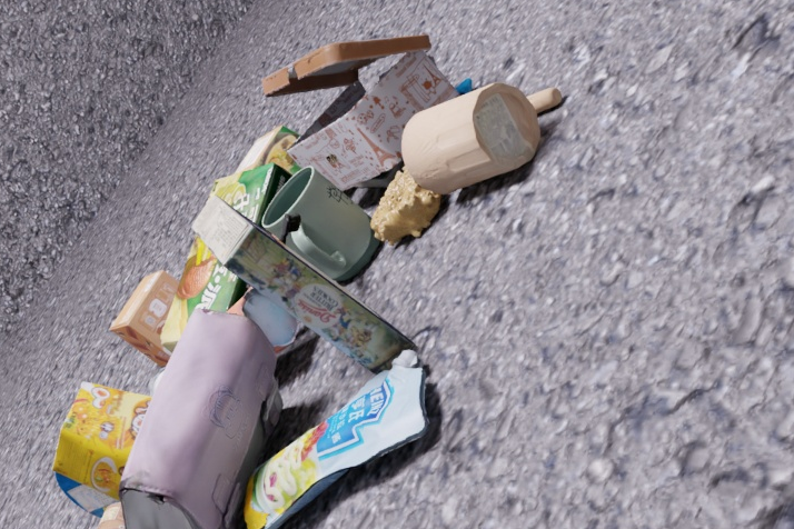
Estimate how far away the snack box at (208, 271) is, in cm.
122.7
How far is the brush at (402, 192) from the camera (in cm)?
107.4
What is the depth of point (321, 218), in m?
1.029
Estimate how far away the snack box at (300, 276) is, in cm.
91.8
